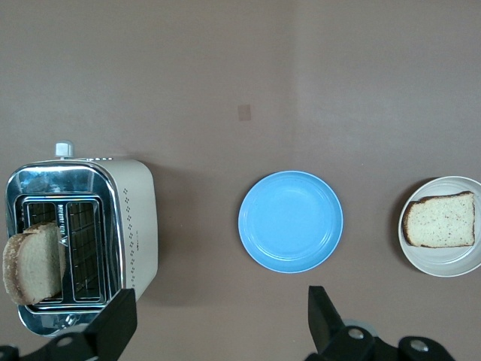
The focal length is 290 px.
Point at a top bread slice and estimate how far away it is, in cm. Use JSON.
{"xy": [437, 221], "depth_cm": 55.6}
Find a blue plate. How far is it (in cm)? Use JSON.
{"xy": [291, 221], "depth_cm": 56.6}
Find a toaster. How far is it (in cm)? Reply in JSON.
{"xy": [99, 199], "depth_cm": 38.4}
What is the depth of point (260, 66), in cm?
54.3
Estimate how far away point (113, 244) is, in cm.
39.4
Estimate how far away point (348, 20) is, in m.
0.536
